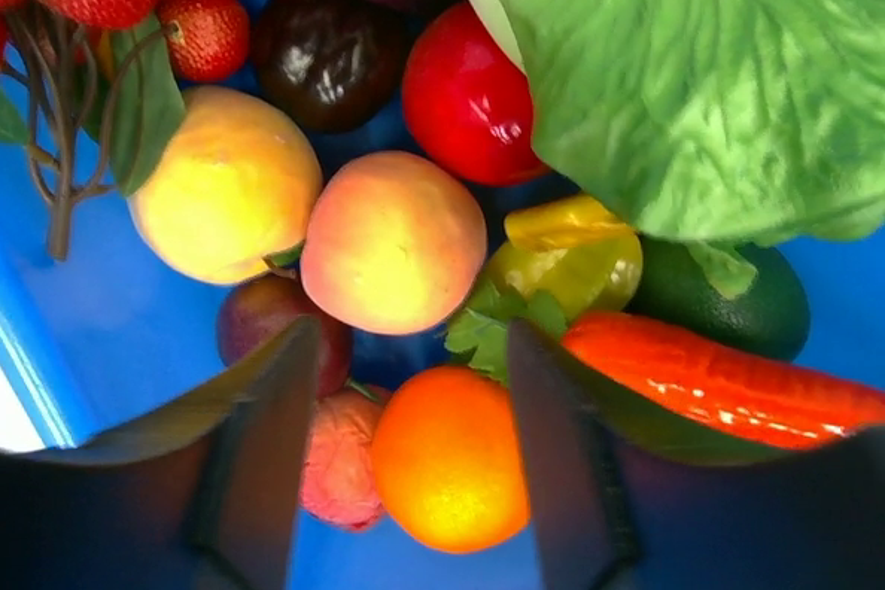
What is the forward (approach-axis) distance from the jaw tips to the peach located at <389, 240>? Roughly is fine. Spell it out.

six centimetres

Is the peach located at <389, 240> within 4.4 centimetres of the gripper's line of approach? (Y/N)

Y

